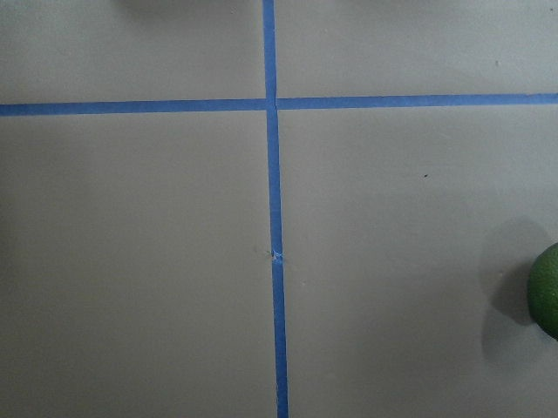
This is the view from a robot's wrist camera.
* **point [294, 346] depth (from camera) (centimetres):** 36.1
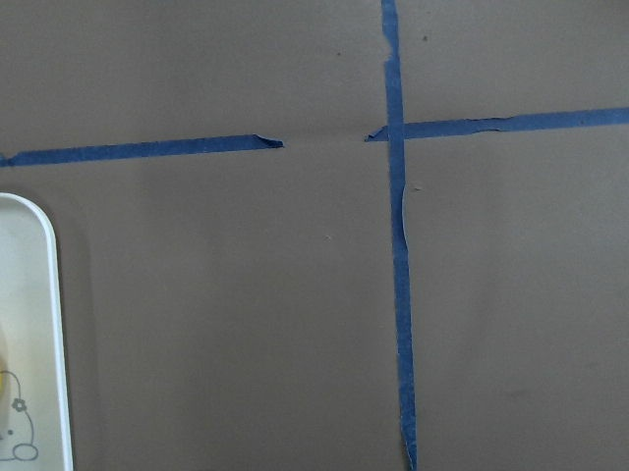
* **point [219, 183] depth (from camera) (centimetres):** 30.3
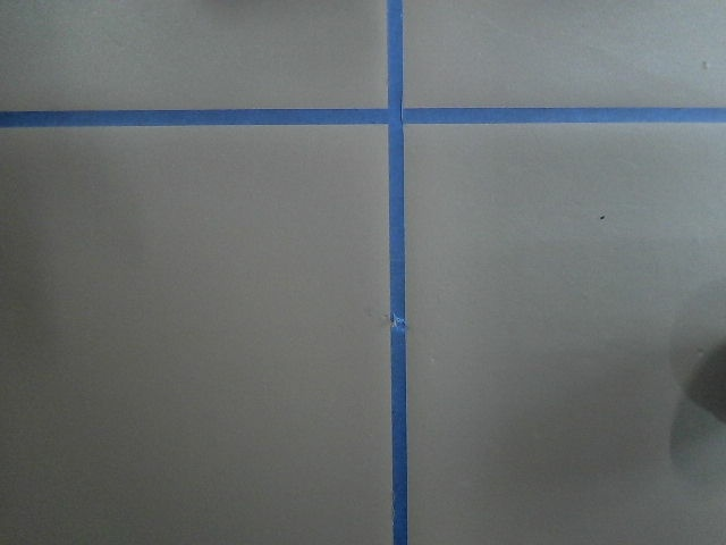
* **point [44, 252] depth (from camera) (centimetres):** 33.6
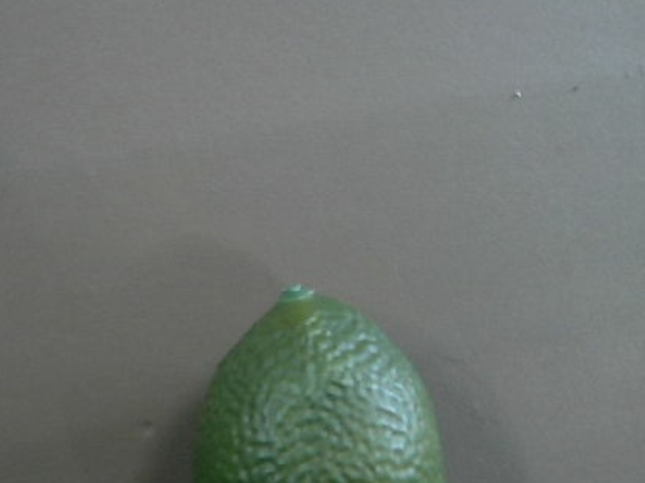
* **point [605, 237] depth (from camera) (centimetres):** 22.9
